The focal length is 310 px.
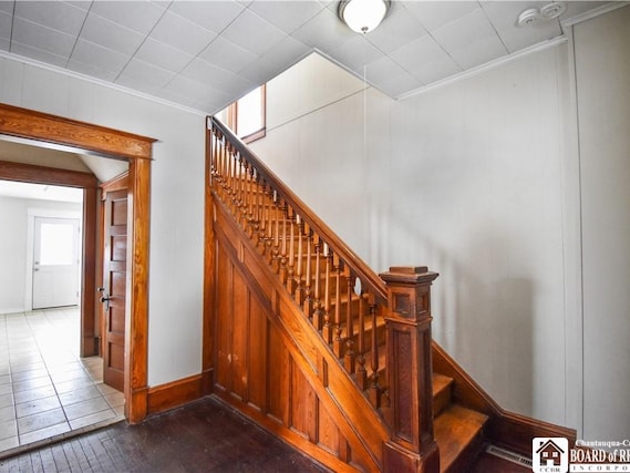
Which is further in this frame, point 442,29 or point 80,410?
point 80,410

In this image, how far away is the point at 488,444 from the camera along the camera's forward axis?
2.17 m

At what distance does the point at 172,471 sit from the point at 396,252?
225 centimetres

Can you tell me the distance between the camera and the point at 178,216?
9.35ft

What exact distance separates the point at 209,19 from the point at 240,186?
1293 mm

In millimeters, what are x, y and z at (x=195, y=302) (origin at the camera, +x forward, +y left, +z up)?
(2943, 1109, -617)

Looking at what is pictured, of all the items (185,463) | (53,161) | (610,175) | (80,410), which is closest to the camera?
(610,175)

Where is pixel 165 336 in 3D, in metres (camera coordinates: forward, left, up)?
(2.74, 1.29, -0.86)

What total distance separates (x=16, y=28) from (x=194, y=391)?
9.45 ft

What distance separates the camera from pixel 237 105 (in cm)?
494

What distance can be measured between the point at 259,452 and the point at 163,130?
265cm

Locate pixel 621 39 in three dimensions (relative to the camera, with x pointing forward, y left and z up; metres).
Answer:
(1.70, -1.69, 1.08)

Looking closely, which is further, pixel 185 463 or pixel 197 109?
pixel 197 109

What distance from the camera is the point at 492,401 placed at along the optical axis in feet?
7.32

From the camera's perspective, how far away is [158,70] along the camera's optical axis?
7.47 ft

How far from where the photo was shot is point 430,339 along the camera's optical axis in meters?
1.71

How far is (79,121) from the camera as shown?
2312mm

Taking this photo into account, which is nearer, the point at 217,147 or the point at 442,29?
the point at 442,29

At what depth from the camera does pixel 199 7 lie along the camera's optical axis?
1665mm

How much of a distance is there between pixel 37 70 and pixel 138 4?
1087mm

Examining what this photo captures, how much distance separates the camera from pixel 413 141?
8.81 feet

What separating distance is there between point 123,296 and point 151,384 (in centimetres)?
89

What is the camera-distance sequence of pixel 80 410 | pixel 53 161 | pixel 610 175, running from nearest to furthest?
pixel 610 175
pixel 80 410
pixel 53 161
